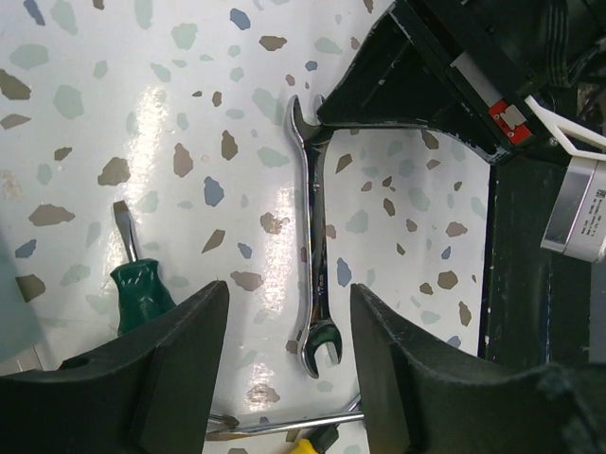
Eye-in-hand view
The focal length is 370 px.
Estimate the distance between the camera and the spot at x=415, y=188. No need to be exact.
Answer: 284 mm.
Give an estimate of the distance between the spot at x=170, y=426 and the spot at x=537, y=218. No need to be exact.
Answer: 331 mm.
distance camera the spot at x=349, y=234
No need to be exact.
Answer: 261 mm.
Say whether the spot at x=278, y=366 sits closer to the lens than the spot at x=170, y=426 does. Answer yes or no.
Answer: No.
What's the camera depth reading for the spot at x=334, y=291? No need to be exact.
Answer: 253 mm.
I'm checking: the spot at x=537, y=218 further than 610 mm from the camera? Answer yes or no.
Answer: No.
what depth is the spot at x=46, y=182 at
No need to be exact.
Answer: 202 mm.
